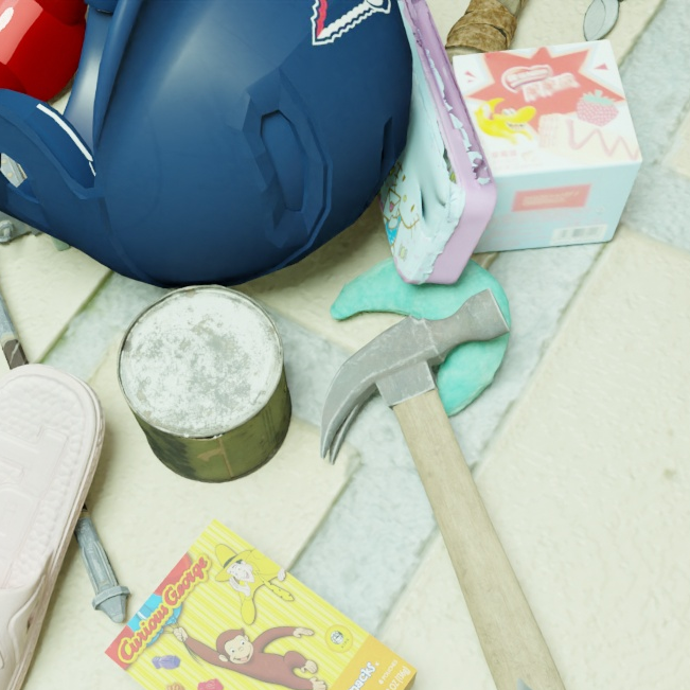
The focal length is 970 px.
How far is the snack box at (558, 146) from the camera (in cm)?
58.3
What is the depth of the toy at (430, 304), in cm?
57.1
